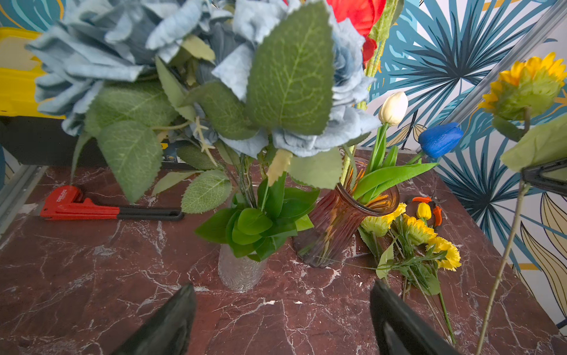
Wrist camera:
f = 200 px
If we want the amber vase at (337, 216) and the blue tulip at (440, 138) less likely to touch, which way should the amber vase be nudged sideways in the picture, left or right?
Left

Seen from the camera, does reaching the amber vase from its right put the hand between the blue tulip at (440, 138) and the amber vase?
Yes

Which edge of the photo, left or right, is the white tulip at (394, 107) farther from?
Left

